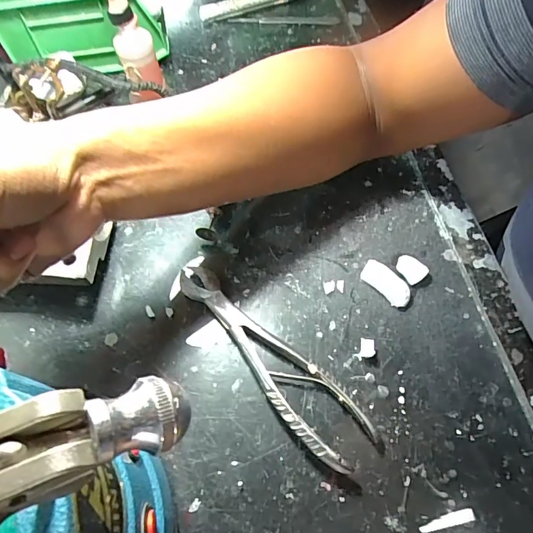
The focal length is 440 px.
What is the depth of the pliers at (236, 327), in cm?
33.6
